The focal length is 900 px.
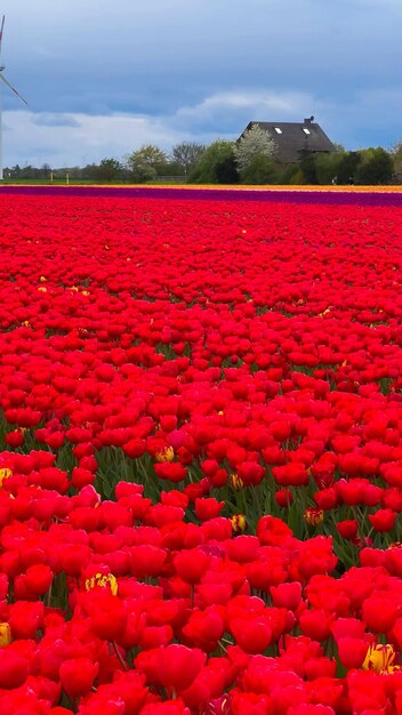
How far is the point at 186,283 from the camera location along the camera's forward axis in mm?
9328

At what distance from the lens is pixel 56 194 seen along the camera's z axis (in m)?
40.8

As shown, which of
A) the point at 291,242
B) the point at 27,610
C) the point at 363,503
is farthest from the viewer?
the point at 291,242

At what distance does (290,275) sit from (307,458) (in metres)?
7.50

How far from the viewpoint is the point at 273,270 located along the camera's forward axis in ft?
35.9

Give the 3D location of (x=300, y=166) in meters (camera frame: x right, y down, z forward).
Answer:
(6.75, -12.92, 60.97)

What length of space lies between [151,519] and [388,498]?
77cm

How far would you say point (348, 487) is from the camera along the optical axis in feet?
9.75

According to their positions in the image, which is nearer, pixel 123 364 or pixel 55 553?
pixel 55 553

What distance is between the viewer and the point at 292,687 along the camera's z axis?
1583 millimetres

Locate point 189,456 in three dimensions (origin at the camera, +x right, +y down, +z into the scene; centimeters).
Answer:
(-5, 40, 365)

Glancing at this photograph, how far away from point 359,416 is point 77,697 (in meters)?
2.46

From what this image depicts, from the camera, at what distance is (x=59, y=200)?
1312 inches

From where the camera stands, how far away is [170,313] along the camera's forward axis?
7852 millimetres

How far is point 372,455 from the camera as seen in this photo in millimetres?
3311

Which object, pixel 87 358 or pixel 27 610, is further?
pixel 87 358

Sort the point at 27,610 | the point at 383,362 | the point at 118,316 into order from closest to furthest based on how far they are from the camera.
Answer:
the point at 27,610
the point at 383,362
the point at 118,316

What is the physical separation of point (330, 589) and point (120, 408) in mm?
1983

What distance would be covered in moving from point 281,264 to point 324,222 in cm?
939

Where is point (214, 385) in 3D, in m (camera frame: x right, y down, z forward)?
(0.08, 0.16, 5.25)

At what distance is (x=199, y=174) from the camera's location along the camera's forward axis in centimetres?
7325

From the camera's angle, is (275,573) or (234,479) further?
(234,479)

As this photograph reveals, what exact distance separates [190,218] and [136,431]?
60.7ft
